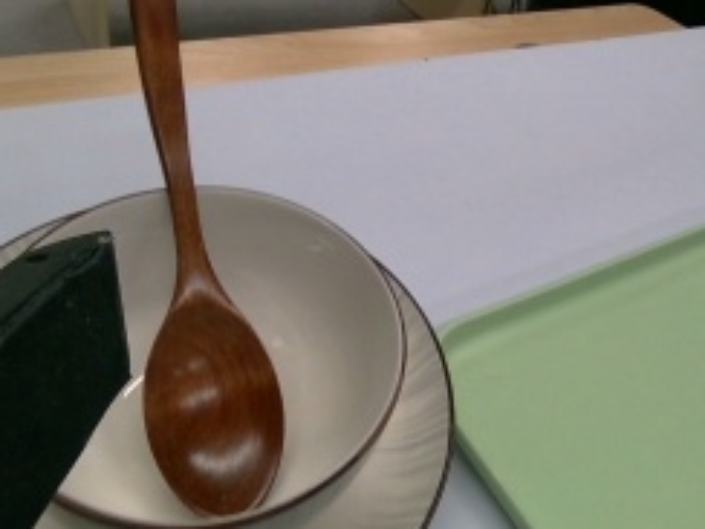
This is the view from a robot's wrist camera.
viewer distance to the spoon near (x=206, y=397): 191 mm
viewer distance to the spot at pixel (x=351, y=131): 389 mm
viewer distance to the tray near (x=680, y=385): 281 mm
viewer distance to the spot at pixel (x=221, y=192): 217 mm
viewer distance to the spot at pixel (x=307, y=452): 216 mm
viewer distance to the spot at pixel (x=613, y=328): 301 mm
